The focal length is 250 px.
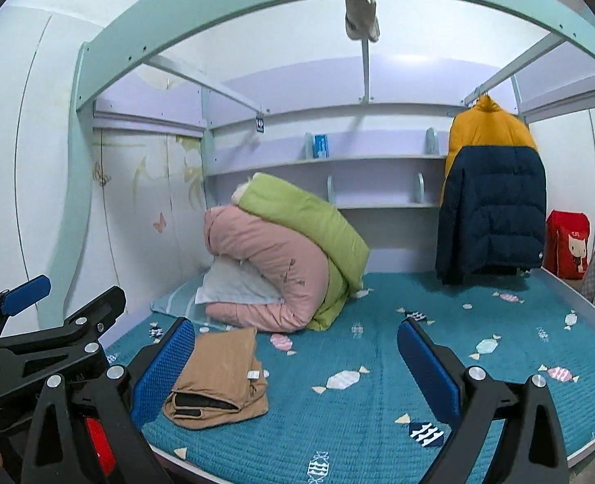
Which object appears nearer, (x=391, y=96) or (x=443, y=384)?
(x=443, y=384)

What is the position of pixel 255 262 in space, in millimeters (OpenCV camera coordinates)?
(-156, 76, 928)

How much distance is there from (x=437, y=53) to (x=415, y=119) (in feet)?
1.56

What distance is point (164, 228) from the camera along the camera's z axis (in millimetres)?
1136

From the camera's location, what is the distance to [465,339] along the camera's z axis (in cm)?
69.2

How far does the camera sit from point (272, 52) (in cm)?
121.4

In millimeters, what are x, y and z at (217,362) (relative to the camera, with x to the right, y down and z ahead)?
(-211, 318, 596)

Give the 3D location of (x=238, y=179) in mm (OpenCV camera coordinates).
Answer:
(-350, -372, 1453)

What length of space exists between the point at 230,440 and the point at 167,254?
958 mm

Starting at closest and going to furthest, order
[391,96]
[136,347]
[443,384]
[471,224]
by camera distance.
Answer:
[443,384], [136,347], [471,224], [391,96]

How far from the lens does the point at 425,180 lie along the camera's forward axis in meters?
1.16

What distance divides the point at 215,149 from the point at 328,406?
1.49 metres

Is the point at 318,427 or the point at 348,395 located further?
the point at 348,395

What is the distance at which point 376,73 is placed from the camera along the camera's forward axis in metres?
1.11

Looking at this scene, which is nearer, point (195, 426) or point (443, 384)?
point (443, 384)

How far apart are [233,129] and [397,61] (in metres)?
1.05

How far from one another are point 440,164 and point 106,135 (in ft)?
5.08

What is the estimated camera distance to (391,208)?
129.5cm

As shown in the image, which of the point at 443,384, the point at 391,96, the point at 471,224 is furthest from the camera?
the point at 391,96

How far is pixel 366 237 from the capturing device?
1368 mm

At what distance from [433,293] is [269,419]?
921 millimetres

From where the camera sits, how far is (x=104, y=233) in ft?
2.60

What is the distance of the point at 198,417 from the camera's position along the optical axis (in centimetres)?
45.0
